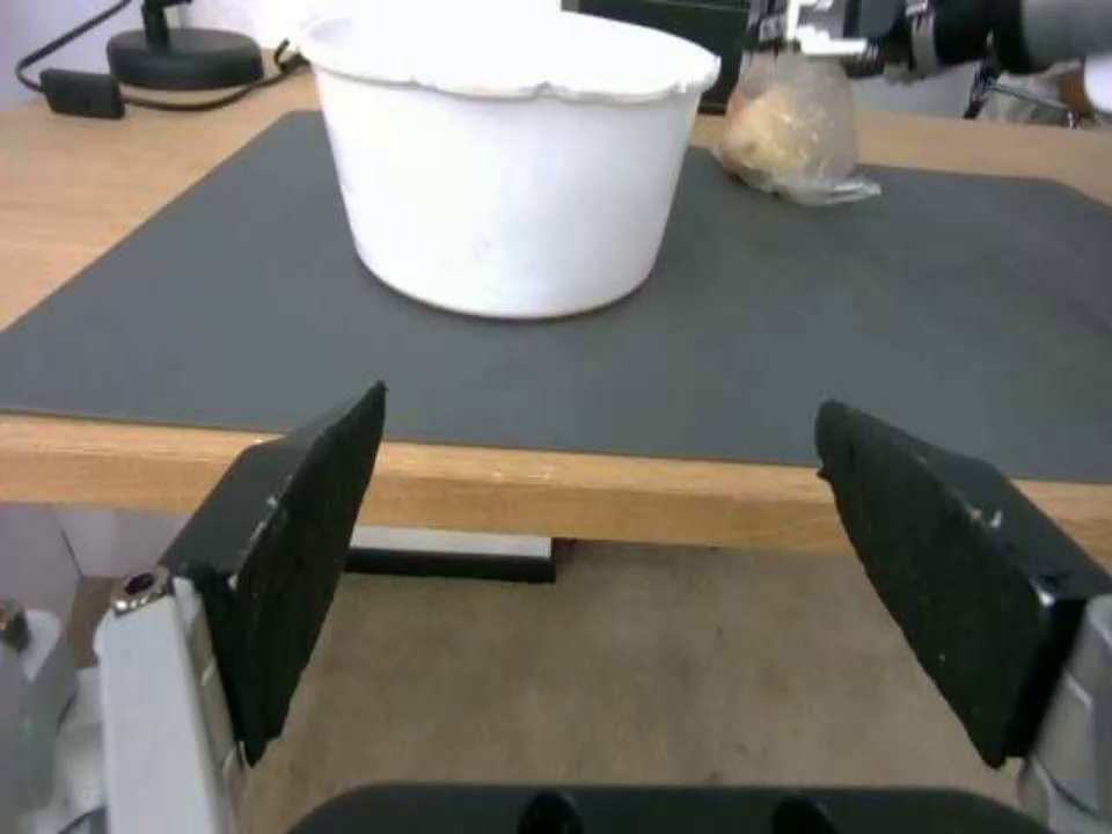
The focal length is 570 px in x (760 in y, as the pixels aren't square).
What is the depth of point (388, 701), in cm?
100.0
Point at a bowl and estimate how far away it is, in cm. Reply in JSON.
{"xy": [510, 163], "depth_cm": 24.1}
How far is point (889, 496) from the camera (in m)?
0.10
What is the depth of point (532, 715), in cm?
99.1
